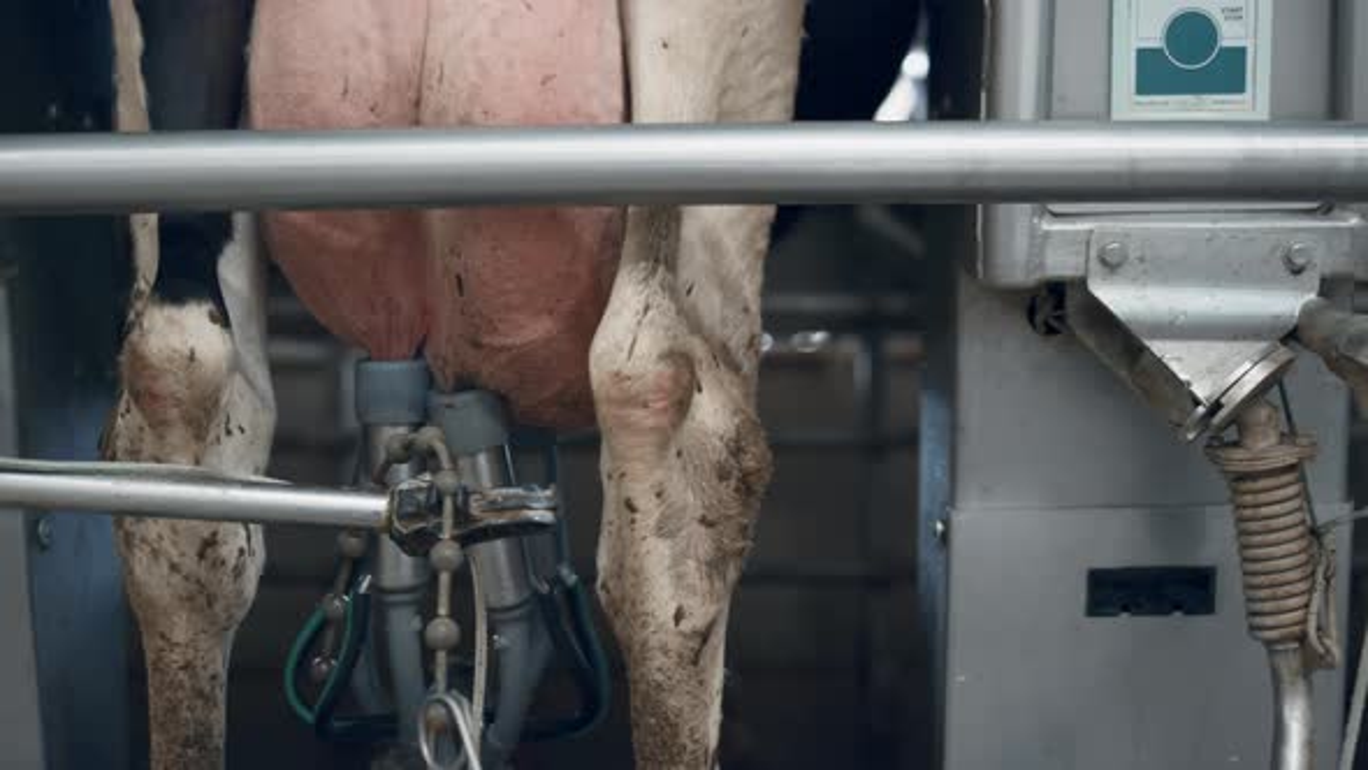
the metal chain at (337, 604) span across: 0.02 m.
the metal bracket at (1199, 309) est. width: 0.19 m.
